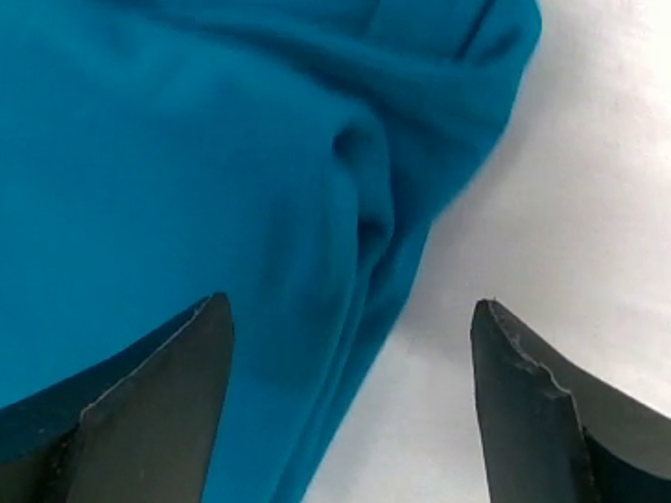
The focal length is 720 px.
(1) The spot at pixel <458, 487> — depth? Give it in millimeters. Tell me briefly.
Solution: The spot at pixel <458, 487> appears at a camera distance of 196 millimeters.
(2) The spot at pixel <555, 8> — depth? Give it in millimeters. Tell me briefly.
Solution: The spot at pixel <555, 8> appears at a camera distance of 161 millimeters.
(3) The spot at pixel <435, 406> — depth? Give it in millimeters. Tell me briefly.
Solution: The spot at pixel <435, 406> appears at a camera distance of 192 millimeters.
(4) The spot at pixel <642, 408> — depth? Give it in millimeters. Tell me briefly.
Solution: The spot at pixel <642, 408> appears at a camera distance of 88 millimeters.
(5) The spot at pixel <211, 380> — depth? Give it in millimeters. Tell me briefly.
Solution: The spot at pixel <211, 380> appears at a camera distance of 135 millimeters.
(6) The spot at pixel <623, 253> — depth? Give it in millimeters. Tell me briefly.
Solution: The spot at pixel <623, 253> appears at a camera distance of 170 millimeters.
